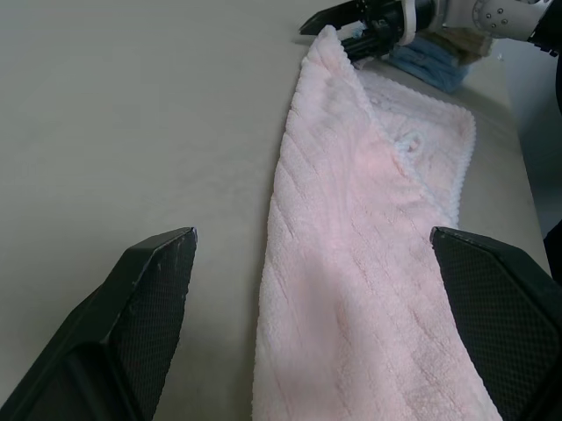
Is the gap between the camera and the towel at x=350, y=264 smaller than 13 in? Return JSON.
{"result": true}

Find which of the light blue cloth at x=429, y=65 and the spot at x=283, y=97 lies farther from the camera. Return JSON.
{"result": "light blue cloth at x=429, y=65"}

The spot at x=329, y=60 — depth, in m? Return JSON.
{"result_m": 0.332}

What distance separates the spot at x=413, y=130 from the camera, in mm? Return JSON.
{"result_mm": 323}

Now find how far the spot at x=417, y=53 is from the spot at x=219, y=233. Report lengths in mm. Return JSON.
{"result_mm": 358}

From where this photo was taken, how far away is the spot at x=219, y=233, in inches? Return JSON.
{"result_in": 6.8}

